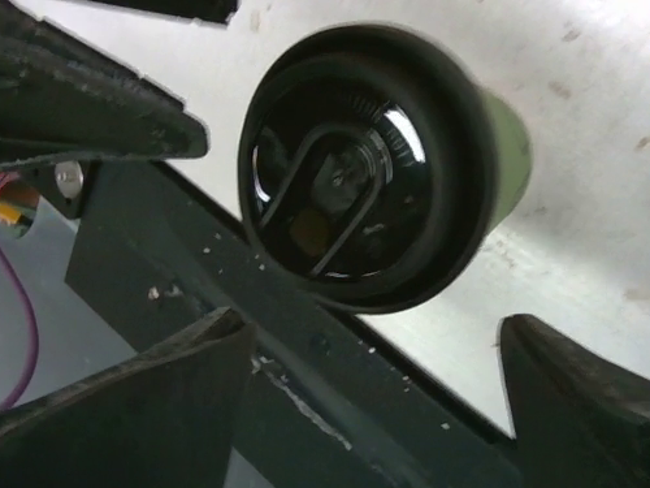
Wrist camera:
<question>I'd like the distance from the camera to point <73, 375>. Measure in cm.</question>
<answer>approximately 48.4 cm</answer>
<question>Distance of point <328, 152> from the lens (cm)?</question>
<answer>approximately 16.6 cm</answer>
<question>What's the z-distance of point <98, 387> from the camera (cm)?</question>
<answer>approximately 9.1 cm</answer>
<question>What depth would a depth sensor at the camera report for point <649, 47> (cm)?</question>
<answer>approximately 21.8 cm</answer>
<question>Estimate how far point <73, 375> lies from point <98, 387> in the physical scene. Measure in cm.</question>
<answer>approximately 43.7 cm</answer>
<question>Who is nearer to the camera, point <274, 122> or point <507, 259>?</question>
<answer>point <274, 122></answer>
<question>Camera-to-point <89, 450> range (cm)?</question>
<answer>approximately 7.5 cm</answer>
